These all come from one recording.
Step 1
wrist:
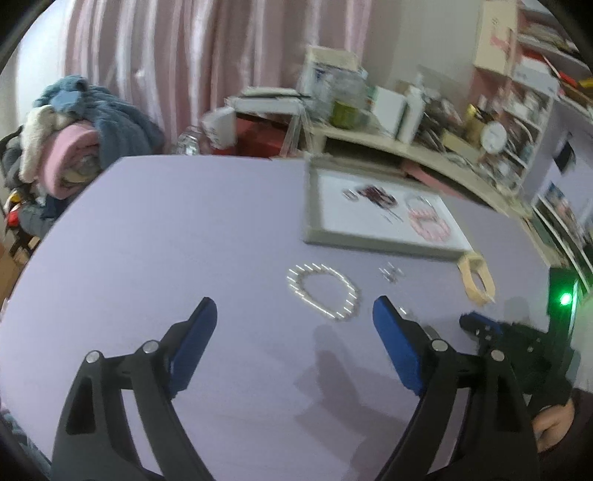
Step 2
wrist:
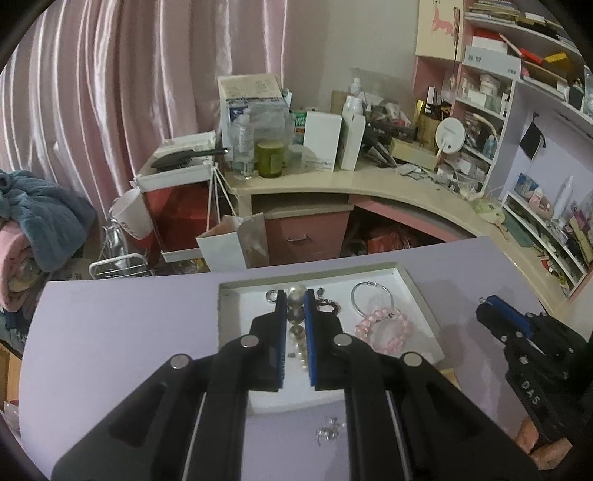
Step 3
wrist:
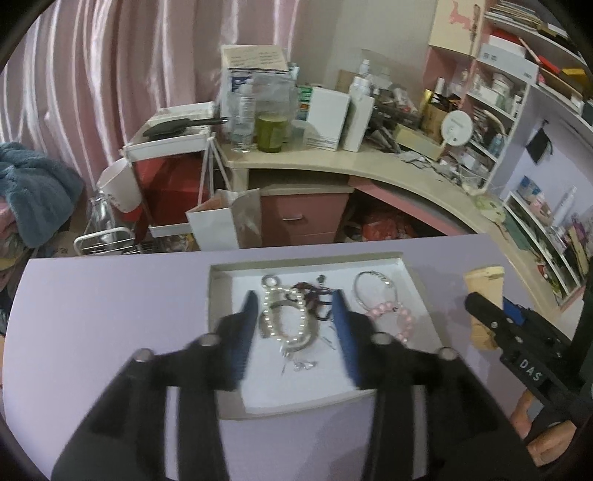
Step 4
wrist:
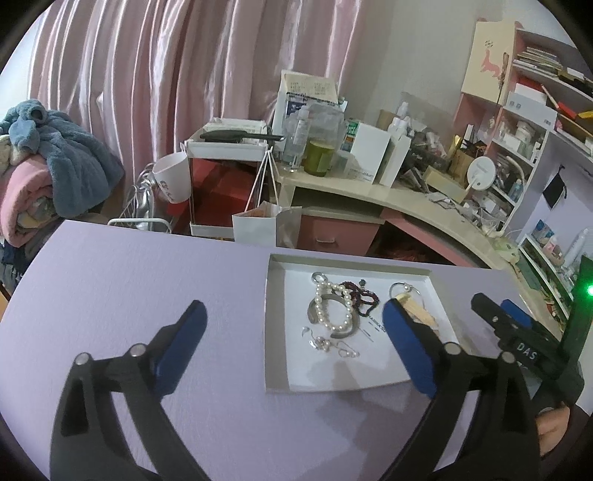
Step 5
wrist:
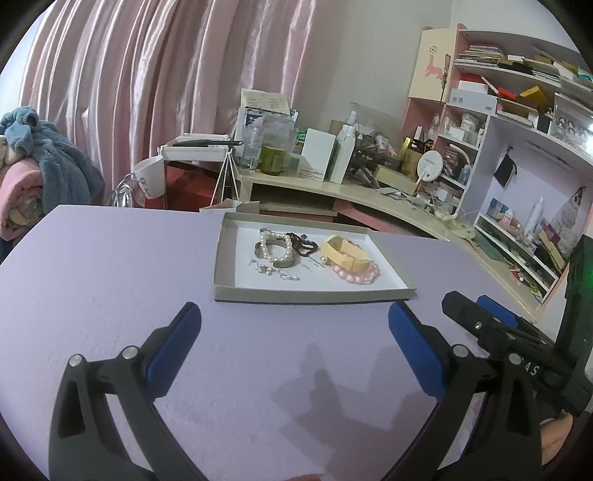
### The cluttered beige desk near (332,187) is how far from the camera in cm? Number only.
83.2

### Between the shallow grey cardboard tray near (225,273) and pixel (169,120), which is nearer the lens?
shallow grey cardboard tray near (225,273)

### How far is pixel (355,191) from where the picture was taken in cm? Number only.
87.6

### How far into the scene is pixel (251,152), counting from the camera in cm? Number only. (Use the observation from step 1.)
69.8

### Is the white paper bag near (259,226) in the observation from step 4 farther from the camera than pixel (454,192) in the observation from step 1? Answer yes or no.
no

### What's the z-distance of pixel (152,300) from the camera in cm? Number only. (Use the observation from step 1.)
19.8

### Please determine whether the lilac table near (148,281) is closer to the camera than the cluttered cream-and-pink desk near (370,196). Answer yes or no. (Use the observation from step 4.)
yes

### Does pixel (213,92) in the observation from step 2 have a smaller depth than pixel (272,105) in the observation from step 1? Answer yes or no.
no

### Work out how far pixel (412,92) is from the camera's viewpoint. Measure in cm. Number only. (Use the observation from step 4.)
80.8

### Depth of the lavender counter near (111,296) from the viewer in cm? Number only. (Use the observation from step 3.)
23.7

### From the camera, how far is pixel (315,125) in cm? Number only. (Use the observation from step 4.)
61.4

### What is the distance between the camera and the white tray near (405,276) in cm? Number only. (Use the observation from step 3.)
33.8

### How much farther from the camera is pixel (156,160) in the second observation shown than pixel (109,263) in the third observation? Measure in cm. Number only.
30.1

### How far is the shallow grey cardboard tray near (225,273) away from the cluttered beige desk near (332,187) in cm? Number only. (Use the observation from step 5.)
63.4

